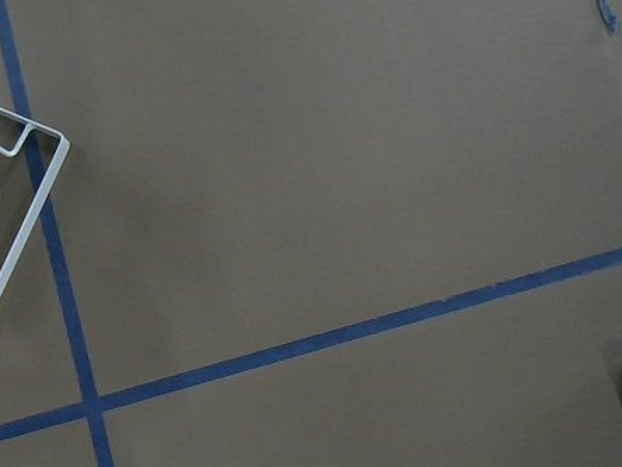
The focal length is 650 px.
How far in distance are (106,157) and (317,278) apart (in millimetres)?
161

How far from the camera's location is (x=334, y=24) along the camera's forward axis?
1.498 ft

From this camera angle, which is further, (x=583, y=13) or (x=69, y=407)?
(x=583, y=13)

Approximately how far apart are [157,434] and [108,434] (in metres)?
0.031

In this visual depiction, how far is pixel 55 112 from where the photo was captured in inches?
16.93

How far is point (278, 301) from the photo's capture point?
417 millimetres

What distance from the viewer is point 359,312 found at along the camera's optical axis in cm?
41.9

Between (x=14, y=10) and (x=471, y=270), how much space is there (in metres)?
0.354

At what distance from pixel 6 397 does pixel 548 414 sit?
34.2cm

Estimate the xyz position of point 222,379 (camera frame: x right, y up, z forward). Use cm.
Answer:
(-5.6, -9.3, 40.5)

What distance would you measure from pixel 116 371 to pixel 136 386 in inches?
0.63

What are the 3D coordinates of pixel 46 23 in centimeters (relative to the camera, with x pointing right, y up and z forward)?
(-18.0, 14.4, 44.2)

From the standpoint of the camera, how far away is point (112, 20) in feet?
1.462

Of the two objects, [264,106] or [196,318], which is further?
[264,106]

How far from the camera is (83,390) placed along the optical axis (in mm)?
397

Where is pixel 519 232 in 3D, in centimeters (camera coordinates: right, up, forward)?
(13.6, 0.0, 43.7)

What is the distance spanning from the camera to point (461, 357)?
1.371 feet

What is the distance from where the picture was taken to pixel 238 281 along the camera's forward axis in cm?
41.8

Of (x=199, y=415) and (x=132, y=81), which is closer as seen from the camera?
(x=199, y=415)

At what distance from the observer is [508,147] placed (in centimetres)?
44.8

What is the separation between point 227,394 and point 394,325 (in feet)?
0.381

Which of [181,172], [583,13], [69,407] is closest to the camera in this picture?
[69,407]

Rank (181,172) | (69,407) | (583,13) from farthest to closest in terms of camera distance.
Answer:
(583,13) → (181,172) → (69,407)
